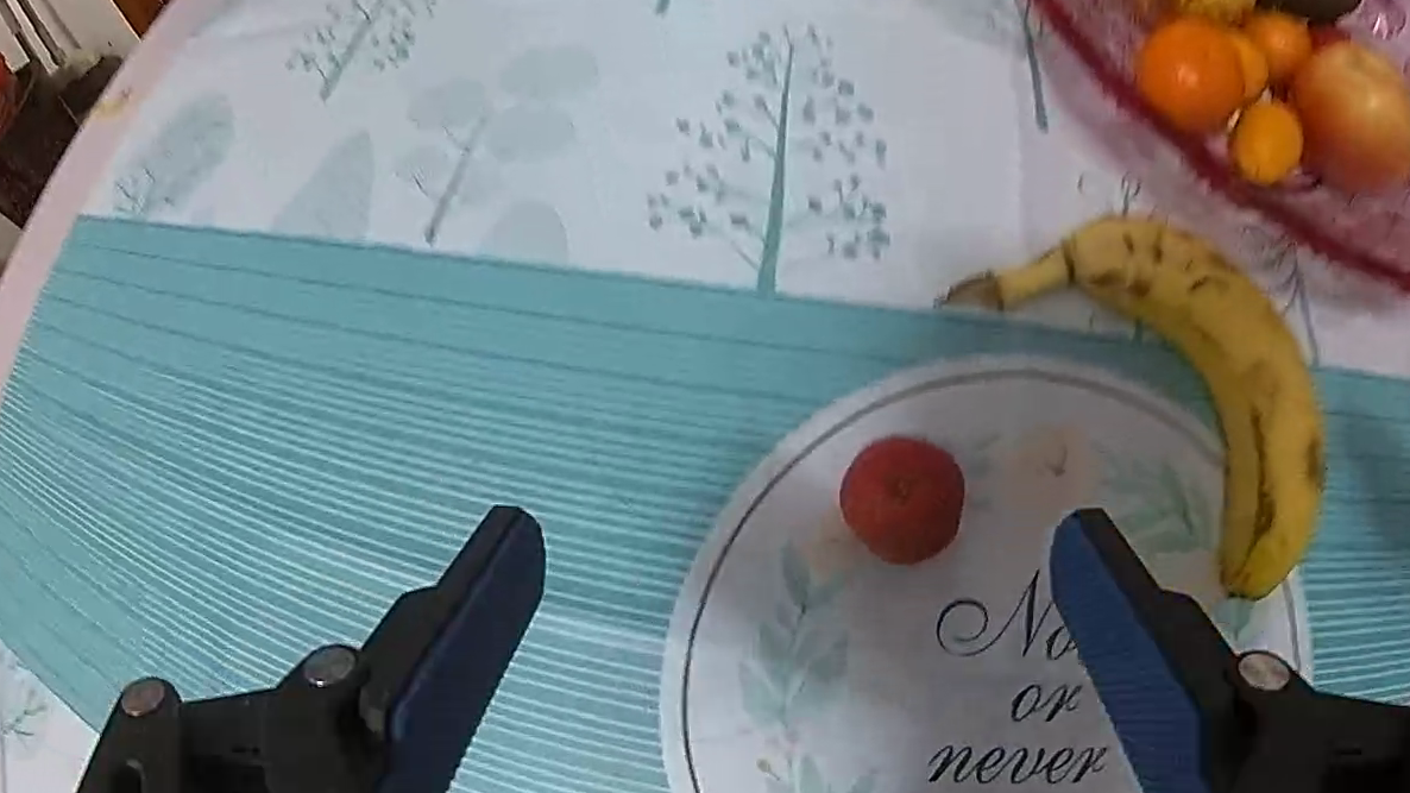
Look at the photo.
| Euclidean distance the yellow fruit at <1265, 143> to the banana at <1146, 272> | 10 centimeters. |
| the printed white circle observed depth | 17 centimeters. |
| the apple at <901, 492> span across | 3 centimeters. |
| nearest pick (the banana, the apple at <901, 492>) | The apple. |
